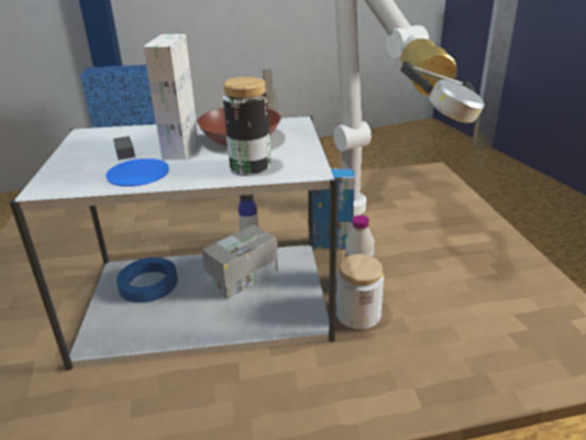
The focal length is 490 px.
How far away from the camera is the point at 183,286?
96.4 centimetres

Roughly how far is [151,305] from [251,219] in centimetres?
27.7

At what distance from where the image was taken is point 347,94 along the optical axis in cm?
106.1

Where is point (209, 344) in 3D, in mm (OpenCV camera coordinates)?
(-137, 205, 833)

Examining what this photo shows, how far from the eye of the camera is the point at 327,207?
102.5cm

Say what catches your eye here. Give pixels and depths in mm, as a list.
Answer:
- jar [246,124]: 663 mm
- box [240,261]: 911 mm
- can [455,101]: 747 mm
- block [123,147]: 761 mm

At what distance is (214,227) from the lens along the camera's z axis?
1.172 meters

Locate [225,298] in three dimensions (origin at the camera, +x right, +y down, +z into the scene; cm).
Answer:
(-12.4, 14.5, 93.0)

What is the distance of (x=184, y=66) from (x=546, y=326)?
0.752 metres

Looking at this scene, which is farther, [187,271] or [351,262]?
[187,271]

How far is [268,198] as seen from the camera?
4.213ft

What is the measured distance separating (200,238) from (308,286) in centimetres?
31.3

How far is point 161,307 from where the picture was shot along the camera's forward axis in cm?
91.5

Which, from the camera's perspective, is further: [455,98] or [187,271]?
[187,271]

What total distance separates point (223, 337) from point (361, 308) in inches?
9.31

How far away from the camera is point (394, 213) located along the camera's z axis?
1.200 m

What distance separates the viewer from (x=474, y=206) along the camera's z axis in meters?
1.221

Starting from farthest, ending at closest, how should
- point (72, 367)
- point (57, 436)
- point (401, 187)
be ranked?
point (401, 187), point (72, 367), point (57, 436)
